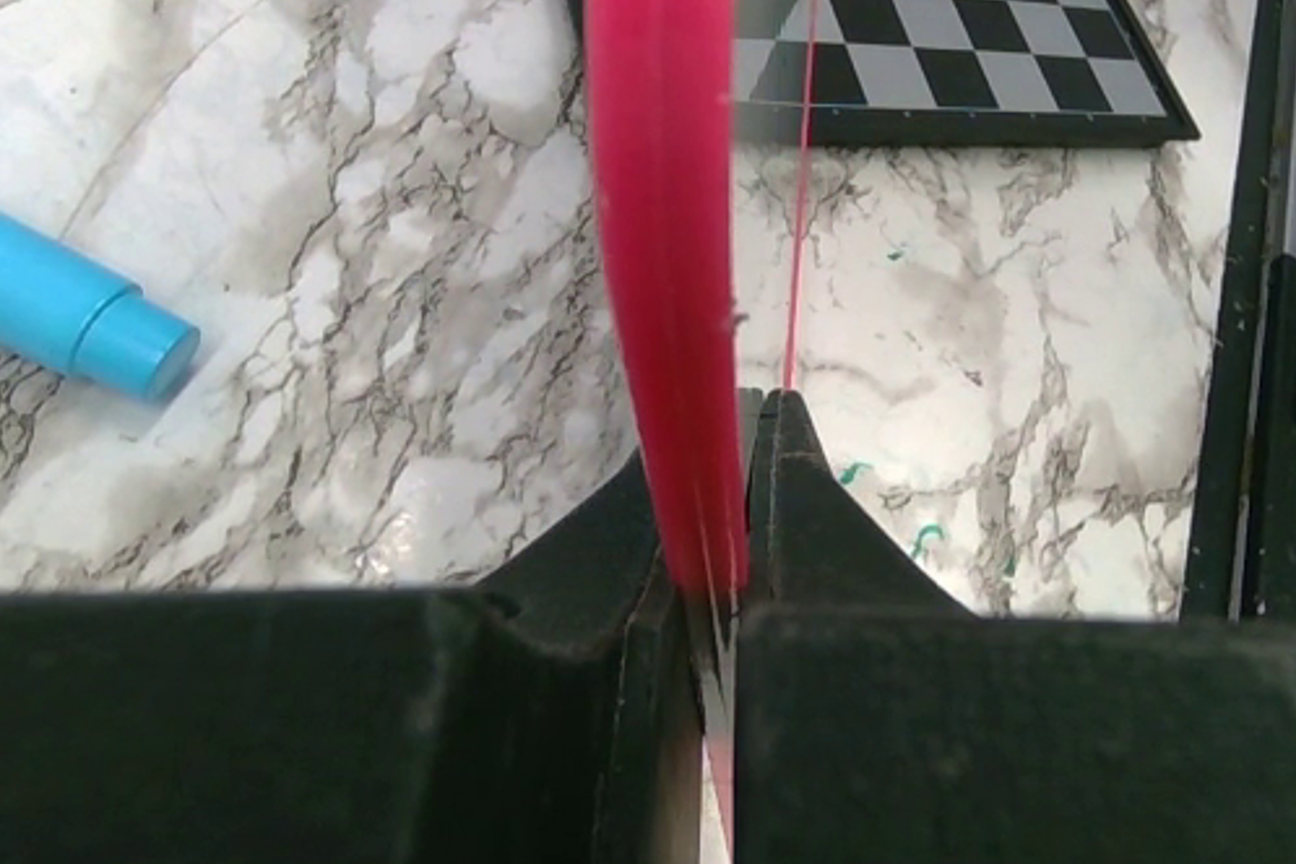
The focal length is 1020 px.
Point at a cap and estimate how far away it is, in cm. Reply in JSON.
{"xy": [136, 350], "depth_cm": 27.9}
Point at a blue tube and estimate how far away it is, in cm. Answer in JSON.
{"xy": [27, 292], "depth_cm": 27.1}
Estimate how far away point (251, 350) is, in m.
0.31
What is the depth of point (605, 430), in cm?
34.3
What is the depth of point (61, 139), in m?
0.32
